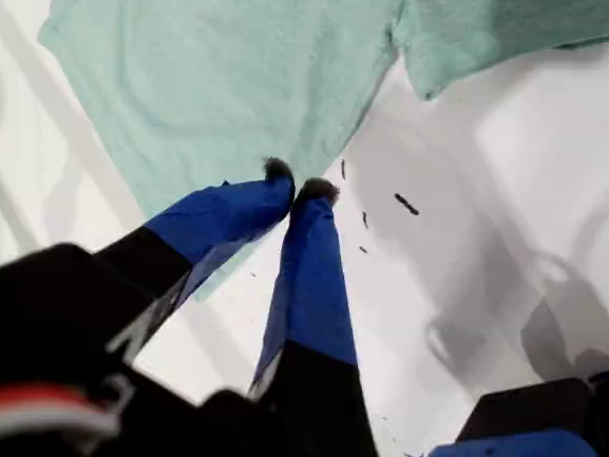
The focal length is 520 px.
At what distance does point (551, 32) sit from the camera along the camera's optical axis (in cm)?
21.0

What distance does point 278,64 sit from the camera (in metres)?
0.300

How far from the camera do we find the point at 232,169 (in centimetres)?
33.1

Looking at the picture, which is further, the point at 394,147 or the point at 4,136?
the point at 4,136

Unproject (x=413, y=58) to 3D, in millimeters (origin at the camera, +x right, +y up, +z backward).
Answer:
(53, 83, -254)

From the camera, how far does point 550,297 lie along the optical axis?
0.235 meters

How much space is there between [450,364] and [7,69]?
0.457 metres

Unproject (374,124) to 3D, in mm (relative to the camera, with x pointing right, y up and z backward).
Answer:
(37, 55, -274)

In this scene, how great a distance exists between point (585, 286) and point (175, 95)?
0.266 meters

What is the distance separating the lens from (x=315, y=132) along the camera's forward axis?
0.964 feet

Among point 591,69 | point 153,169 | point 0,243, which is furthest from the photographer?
point 0,243

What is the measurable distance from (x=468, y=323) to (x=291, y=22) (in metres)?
0.185

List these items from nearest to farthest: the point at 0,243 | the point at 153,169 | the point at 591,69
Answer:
the point at 591,69
the point at 153,169
the point at 0,243

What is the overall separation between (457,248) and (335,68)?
0.115 metres

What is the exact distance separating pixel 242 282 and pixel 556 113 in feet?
0.676

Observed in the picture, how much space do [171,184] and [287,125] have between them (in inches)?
4.20

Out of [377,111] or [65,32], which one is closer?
[377,111]

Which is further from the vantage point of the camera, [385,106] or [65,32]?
[65,32]

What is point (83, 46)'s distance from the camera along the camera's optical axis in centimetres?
39.5

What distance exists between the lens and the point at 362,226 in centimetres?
28.6

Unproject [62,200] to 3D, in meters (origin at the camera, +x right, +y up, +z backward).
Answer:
(-0.206, 0.024, -0.438)

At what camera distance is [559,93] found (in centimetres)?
22.2

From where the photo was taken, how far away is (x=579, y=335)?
228 mm
